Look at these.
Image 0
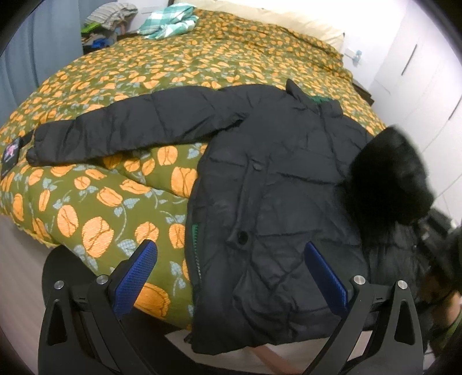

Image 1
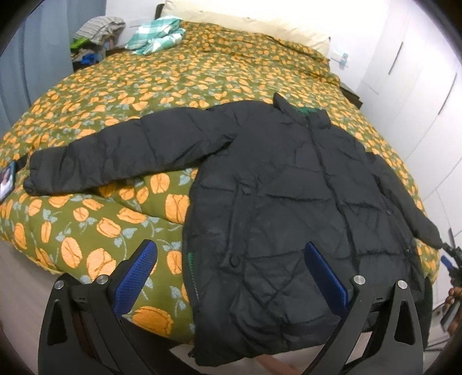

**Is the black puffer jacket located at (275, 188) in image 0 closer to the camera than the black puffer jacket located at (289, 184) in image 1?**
Yes

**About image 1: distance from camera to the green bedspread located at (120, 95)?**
Approximately 43.6cm

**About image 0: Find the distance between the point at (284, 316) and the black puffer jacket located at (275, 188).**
Approximately 17.6cm

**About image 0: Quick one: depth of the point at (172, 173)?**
Approximately 25.3cm

